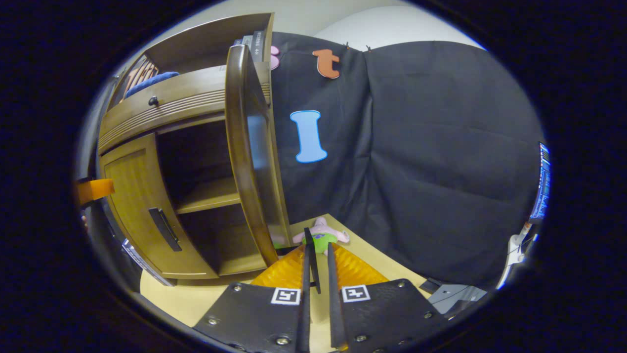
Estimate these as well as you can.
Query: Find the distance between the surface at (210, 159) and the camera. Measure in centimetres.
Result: 57.1 cm.
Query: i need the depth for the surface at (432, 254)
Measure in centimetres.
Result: 65.7 cm.
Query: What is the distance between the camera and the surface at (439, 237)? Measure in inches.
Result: 24.5 in.
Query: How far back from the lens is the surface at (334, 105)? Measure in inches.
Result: 31.6 in.
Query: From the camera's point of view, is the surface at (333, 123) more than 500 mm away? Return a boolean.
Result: True
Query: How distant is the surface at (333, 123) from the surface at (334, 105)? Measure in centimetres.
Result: 12.3 cm.
